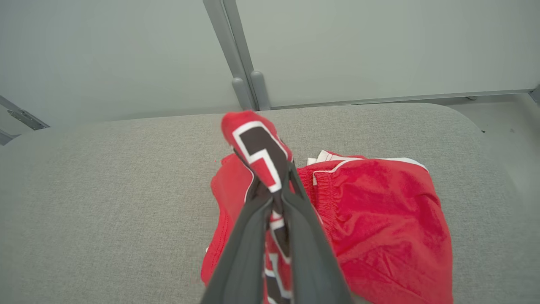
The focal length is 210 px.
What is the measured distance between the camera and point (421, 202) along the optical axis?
0.719 feet

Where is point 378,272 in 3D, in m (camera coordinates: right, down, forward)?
(0.099, 0.113, 0.189)

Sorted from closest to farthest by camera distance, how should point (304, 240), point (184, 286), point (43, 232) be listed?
1. point (304, 240)
2. point (184, 286)
3. point (43, 232)

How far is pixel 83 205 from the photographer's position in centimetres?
31.4

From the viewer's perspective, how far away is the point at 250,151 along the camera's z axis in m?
0.088

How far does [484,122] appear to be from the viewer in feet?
2.097

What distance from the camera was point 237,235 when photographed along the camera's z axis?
65 mm

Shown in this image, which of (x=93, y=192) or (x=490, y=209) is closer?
(x=490, y=209)

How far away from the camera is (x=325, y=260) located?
5.6 cm

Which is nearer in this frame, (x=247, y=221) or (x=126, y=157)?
(x=247, y=221)

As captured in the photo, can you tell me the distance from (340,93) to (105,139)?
64.4 cm

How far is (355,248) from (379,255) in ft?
0.077

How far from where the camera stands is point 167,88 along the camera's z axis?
0.672 meters

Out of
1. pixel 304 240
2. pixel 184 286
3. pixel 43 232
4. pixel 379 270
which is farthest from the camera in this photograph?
pixel 43 232

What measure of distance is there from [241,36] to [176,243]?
1.639 ft

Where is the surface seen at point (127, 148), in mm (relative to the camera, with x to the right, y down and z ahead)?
(-261, -2, 372)

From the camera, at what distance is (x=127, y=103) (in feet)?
2.435

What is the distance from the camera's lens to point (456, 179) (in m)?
0.262

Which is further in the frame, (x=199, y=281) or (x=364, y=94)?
(x=364, y=94)

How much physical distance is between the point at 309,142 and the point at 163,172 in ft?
0.766

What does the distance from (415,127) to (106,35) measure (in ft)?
2.431

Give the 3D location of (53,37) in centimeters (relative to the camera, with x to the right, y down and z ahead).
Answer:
(-59.9, -30.9, 53.5)

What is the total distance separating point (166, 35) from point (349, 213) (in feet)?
1.937
